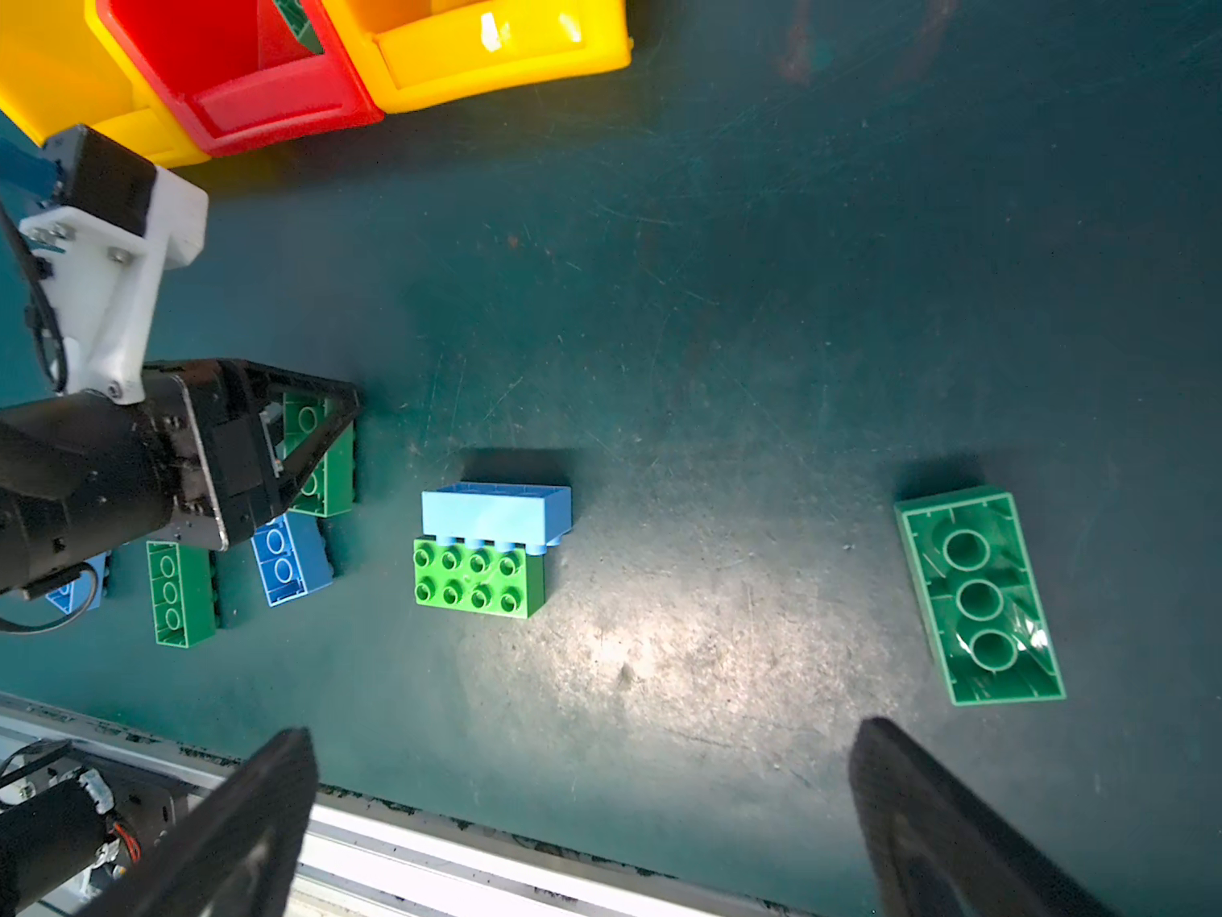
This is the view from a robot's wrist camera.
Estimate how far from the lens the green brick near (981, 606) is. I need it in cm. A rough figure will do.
18 centimeters

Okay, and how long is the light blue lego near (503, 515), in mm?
68 millimeters

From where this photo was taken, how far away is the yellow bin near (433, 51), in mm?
224 millimeters

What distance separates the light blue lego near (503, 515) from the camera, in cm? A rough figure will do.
24 centimeters

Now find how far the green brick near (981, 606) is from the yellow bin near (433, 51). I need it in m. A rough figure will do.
0.28 meters

